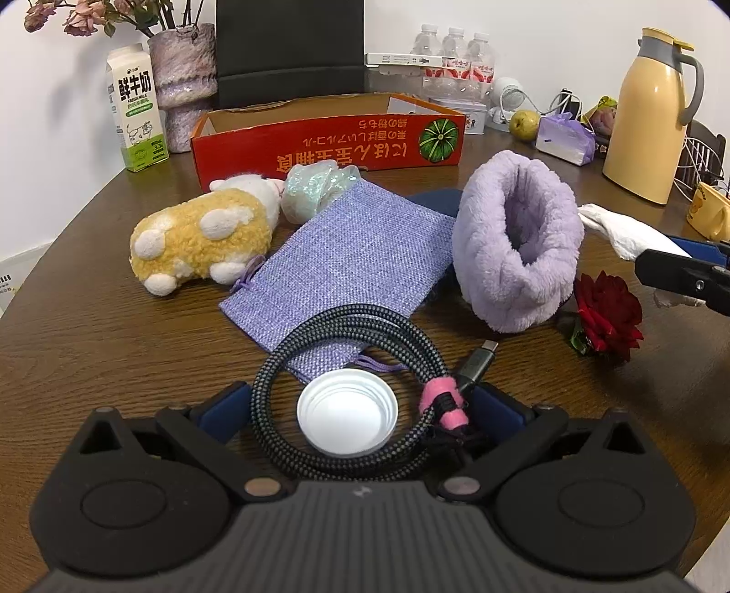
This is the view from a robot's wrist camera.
How far off is the spot at pixel (599, 354) from whoever took this picture? Roughly 170 millimeters
How far off is the spot at pixel (387, 373) from whoever took this picture? Roughly 164 millimeters
How far off is the spot at pixel (281, 411) from whoever took this picture? Roughly 149 millimeters
How far off is the spot at pixel (432, 283) from whoever took this picture? Roughly 197 millimeters
